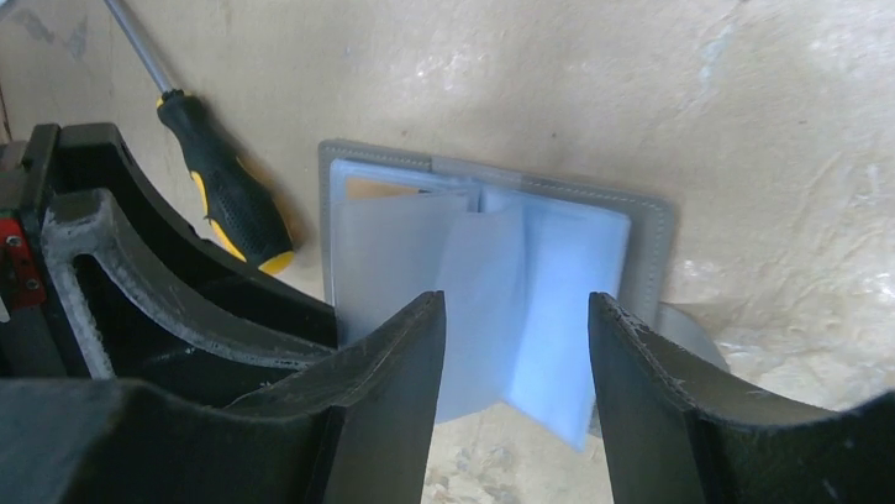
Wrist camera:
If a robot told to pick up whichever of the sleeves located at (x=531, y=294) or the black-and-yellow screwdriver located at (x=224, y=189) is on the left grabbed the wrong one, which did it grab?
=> the sleeves
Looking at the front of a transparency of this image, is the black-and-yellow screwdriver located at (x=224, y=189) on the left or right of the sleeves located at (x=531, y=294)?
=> left
